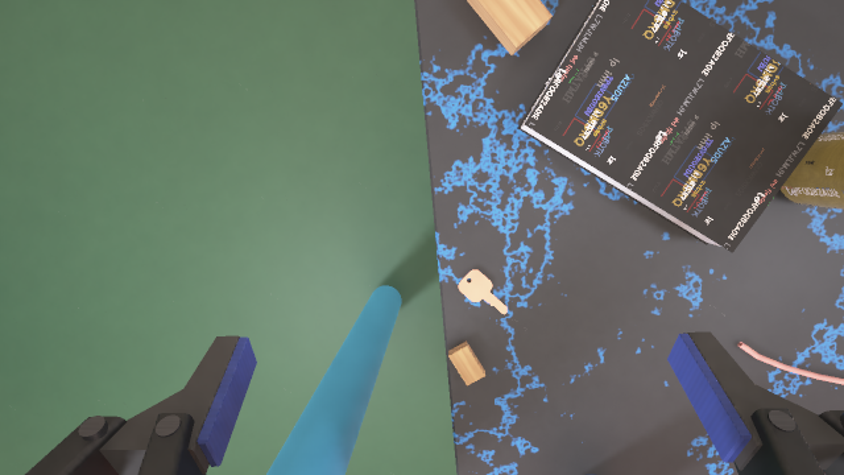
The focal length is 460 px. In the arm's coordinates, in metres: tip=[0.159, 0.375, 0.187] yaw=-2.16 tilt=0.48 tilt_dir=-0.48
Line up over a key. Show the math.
Key: pixel (480, 289)
Spot straight below the gripper: (451, 222)
Error right in the image ~ 0.024 m
Error up in the image ~ -0.055 m
Image right, in the arm's axes = (cos(yaw), sin(yaw)) = (cos(-2.16), sin(-2.16)) = (-0.556, -0.831)
Image up, in the arm's axes = (-sin(yaw), cos(yaw)) = (0.831, -0.556)
Move = error right * image right + error up * image up = 0.024 * (-0.556, -0.831) + (-0.055) * (0.831, -0.556) = (-0.059, 0.011) m
Goal = tip + move = (0.159, 0.375) + (-0.059, 0.011) = (0.100, 0.386) m
Distance to move = sqrt((-0.059)**2 + 0.011**2) = 0.060 m
Already lined up (within 0.02 m)? 0.060 >= 0.02, so no
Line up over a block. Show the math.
Block: pixel (466, 363)
Spot straight below the gripper: (451, 222)
Error right in the image ~ 0.013 m
Error up in the image ~ -0.115 m
Image right, in the arm's axes = (cos(yaw), sin(yaw)) = (cos(-2.16), sin(-2.16)) = (-0.556, -0.831)
Image up, in the arm's axes = (-sin(yaw), cos(yaw)) = (0.831, -0.556)
Move = error right * image right + error up * image up = 0.013 * (-0.556, -0.831) + (-0.115) * (0.831, -0.556) = (-0.103, 0.053) m
Goal = tip + move = (0.159, 0.375) + (-0.103, 0.053) = (0.056, 0.428) m
Distance to move = sqrt((-0.103)**2 + 0.053**2) = 0.116 m
Already lined up (within 0.02 m)? 0.116 >= 0.02, so no
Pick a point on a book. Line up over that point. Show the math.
Book: pixel (678, 115)
Spot straight below the gripper: (451, 222)
Error right in the image ~ 0.156 m
Error up in the image ~ 0.079 m
Image right, in the arm's axes = (cos(yaw), sin(yaw)) = (cos(-2.16), sin(-2.16)) = (-0.556, -0.831)
Image up, in the arm's axes = (-sin(yaw), cos(yaw)) = (0.831, -0.556)
Move = error right * image right + error up * image up = 0.156 * (-0.556, -0.831) + 0.079 * (0.831, -0.556) = (-0.021, -0.174) m
Goal = tip + move = (0.159, 0.375) + (-0.021, -0.174) = (0.138, 0.201) m
Distance to move = sqrt((-0.021)**2 + (-0.174)**2) = 0.175 m
Already lined up (within 0.02 m)? 0.175 >= 0.02, so no
